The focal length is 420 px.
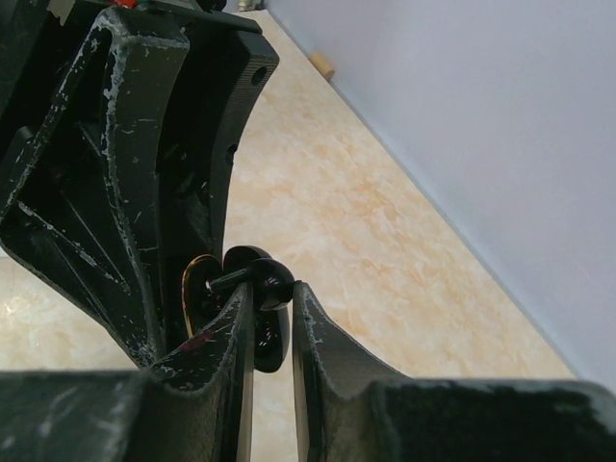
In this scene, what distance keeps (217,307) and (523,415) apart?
12.4 centimetres

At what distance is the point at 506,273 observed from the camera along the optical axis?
2.082 feet

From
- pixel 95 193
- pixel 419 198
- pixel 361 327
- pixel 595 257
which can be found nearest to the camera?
pixel 95 193

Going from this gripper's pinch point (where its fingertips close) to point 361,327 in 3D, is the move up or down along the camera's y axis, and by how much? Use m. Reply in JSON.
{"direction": "down", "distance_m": 0.093}

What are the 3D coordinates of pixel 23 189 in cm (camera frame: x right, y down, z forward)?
(-9.0, -1.3, 12.6)

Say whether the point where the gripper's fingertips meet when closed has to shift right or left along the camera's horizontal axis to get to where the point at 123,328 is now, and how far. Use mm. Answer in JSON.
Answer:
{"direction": "left", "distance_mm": 56}

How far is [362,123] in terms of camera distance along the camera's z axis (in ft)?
2.316

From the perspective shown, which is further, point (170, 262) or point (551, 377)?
point (551, 377)

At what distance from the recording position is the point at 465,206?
2.141 feet

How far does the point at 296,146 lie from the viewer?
61.8cm

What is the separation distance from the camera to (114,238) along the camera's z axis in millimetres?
135

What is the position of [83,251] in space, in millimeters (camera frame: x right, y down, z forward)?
(-78, 7, 139)

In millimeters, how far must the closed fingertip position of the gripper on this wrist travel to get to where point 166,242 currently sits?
45

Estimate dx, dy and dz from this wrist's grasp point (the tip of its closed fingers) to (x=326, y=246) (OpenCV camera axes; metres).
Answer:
(0.035, -0.001, 0.392)

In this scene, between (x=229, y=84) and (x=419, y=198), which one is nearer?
(x=229, y=84)

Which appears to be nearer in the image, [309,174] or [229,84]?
[229,84]

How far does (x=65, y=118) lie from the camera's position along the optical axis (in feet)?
0.363

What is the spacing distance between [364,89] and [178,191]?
0.622 m

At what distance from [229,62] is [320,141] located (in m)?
0.513

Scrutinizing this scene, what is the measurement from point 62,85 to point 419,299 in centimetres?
50.8

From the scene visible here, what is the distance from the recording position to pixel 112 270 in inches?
5.52

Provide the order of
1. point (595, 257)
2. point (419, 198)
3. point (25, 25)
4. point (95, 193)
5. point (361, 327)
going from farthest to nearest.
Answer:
point (419, 198) → point (595, 257) → point (361, 327) → point (95, 193) → point (25, 25)

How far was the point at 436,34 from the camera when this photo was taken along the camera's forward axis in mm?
593

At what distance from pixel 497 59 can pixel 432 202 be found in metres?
0.221

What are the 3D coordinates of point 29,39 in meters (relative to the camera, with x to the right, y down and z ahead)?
(-0.073, -0.050, 0.105)

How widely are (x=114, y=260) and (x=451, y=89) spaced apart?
22.83 inches

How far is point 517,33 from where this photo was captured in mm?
519
